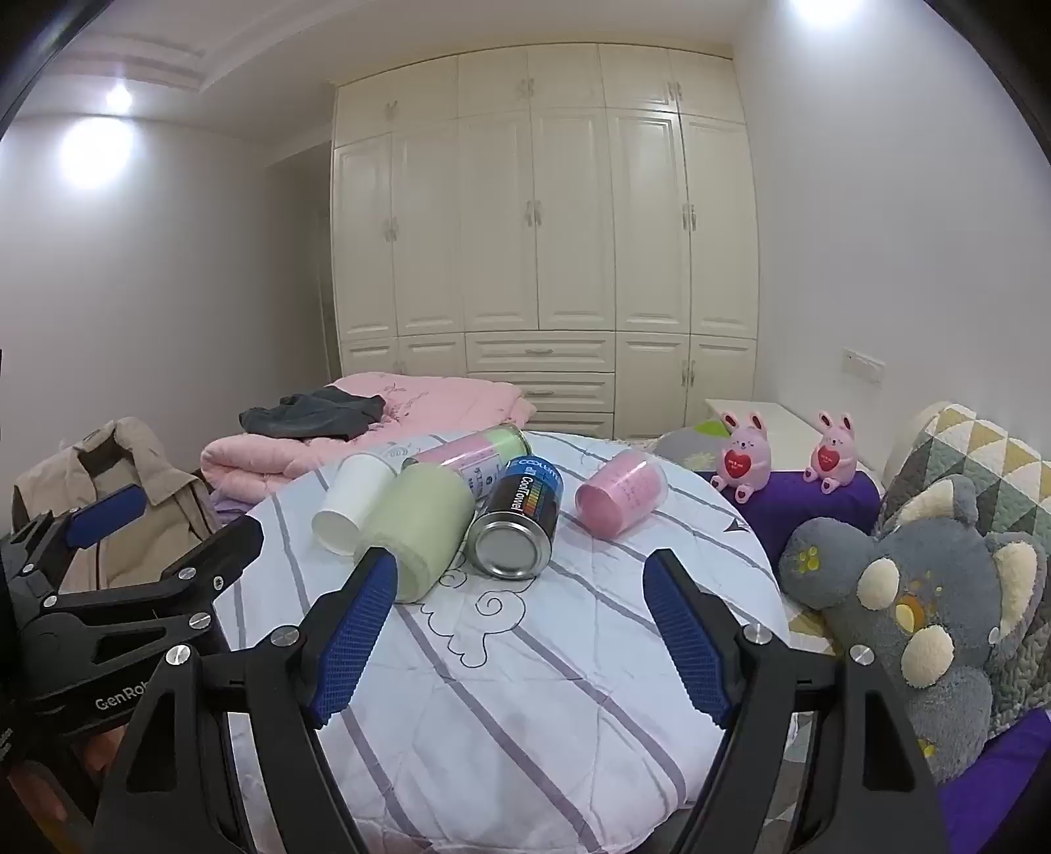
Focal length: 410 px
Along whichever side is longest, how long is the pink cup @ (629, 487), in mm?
around 91 mm
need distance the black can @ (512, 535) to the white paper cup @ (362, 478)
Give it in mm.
around 161 mm
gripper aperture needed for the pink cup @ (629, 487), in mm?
around 59 mm
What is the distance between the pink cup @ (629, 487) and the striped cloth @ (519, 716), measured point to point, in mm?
around 217 mm
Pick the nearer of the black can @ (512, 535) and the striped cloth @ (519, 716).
the striped cloth
